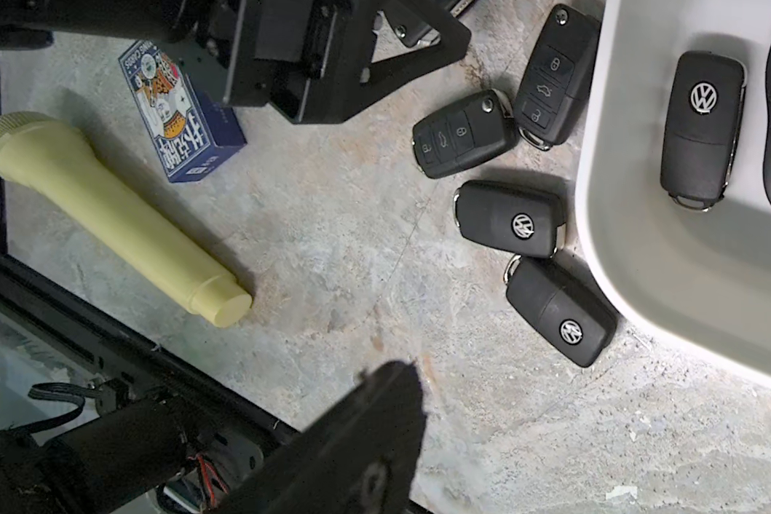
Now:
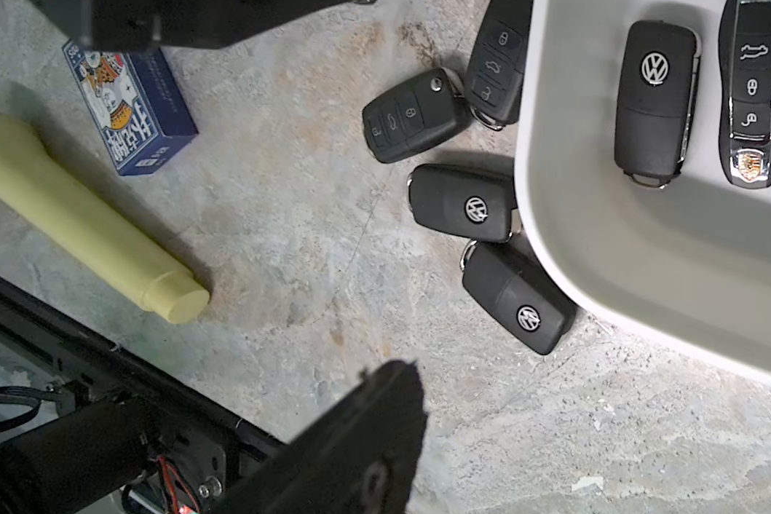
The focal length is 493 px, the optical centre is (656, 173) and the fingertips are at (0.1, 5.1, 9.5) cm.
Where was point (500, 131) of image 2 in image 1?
[547, 150]
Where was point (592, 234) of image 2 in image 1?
[638, 252]
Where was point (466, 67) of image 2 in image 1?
[516, 89]
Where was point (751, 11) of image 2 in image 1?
out of view
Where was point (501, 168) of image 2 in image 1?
[547, 186]
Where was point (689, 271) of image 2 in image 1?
[732, 291]
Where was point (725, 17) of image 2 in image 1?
out of view
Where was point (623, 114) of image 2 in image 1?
[671, 140]
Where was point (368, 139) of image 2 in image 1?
[417, 155]
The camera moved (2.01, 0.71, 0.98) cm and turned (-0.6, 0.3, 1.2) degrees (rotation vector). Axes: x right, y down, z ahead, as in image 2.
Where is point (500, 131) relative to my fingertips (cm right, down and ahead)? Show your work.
Same point in image 1: (547, 150)
Lens distortion: small
Corrected for the turn = (547, 150) rotated by (0.6, -0.3, -1.2) degrees = (544, 147)
Shift in x = 544 - 500 = 44 px
Pixels from centre = 544 - 656 = -112 px
Depth = (focal length * move right - pixels from centre * move ahead) / shift = (493 * 2.01 - (-112) * 0.98) / 44 = (990.93 - (-109.76)) / 44 = 1100.69 / 44 = 25.0 cm
Right of the camera = (x - centre x) * depth / focal length = (500 - 656) * 25.0 / 493 = -7.9 cm
Down from the camera = (y - centre y) * depth / focal length = (131 - 173) * 25.0 / 493 = -2.1 cm
From the fingertips = (right, down, depth) - fingertips = (-7.9, -2.1, 25.0) - (0.1, 5.1, 9.5) = (-8.0, -7.2, 15.5) cm
Between the fingers? no
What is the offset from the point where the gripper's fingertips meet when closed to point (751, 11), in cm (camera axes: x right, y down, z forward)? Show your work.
Same point in image 1: out of view, so can't triangulate
Estimated depth ≈ 19.8 cm
Right of the camera ≈ 3.8 cm
Down from the camera ≈ -6.1 cm
From the fingertips = (right, down, depth) - fingertips = (3.8, -6.1, 19.8) - (0.1, 5.1, 9.5) = (3.7, -11.2, 10.3) cm
Between the fingers? no
